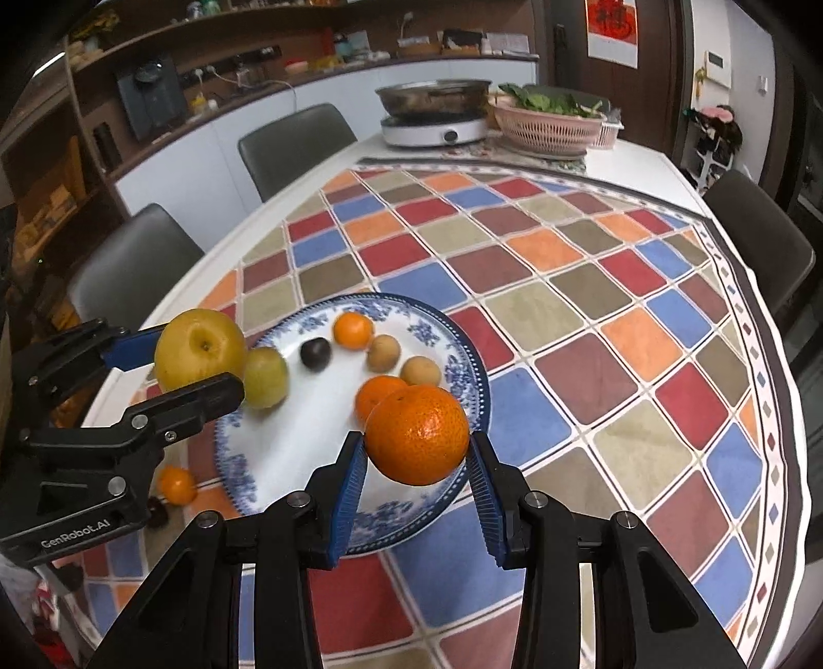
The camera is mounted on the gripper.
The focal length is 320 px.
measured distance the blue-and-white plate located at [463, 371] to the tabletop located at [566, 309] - 0.122 m.
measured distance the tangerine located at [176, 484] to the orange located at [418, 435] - 0.213 m.
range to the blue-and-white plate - 0.225 m.
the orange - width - 0.039 m.
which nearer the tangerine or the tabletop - The tangerine.
